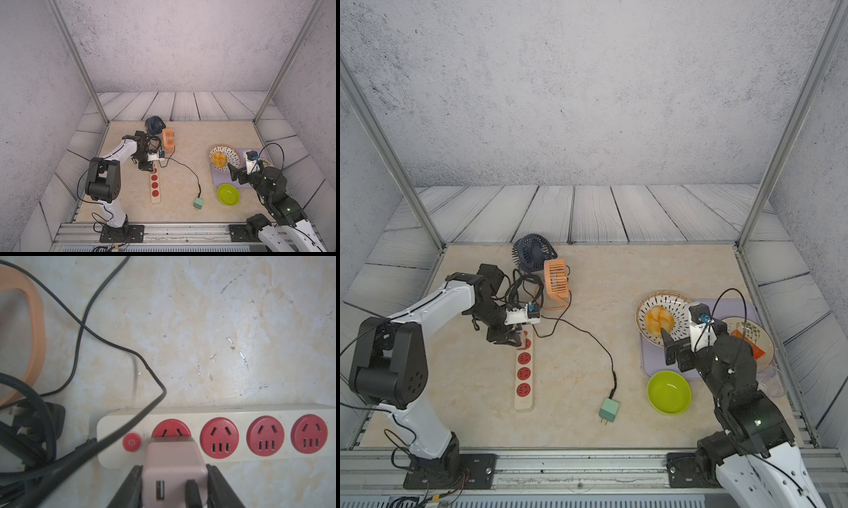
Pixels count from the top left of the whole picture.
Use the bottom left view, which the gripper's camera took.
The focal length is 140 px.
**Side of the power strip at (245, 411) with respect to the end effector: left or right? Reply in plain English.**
Measured against the claw, the power strip at (245, 411) lies right.

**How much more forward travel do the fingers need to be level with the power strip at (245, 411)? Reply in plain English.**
The power strip at (245, 411) lies ahead of the gripper tips, along the gripper axis, by 4.9 cm.

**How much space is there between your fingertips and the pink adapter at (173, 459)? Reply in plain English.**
The separation between the fingertips and the pink adapter at (173, 459) measures 1.0 cm.

